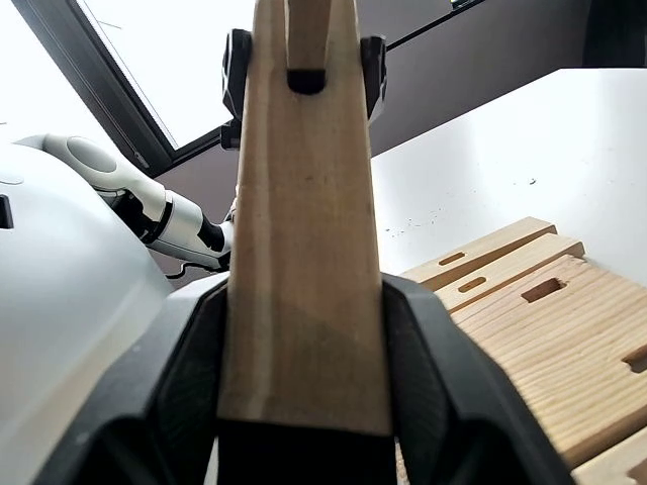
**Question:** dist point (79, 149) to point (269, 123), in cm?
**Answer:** Around 28.6 cm.

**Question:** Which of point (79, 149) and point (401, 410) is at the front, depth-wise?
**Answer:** Point (401, 410).

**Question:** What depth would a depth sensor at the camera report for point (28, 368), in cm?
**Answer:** Around 17.1 cm.

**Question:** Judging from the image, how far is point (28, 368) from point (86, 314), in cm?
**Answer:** Around 4.2 cm.

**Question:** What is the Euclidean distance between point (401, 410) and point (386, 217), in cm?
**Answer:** Around 49.5 cm.

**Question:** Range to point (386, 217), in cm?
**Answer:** Around 54.2 cm.

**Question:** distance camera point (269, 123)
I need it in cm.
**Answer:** Around 10.1 cm.

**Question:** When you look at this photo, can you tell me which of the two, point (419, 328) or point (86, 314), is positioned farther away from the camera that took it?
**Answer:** Point (86, 314).

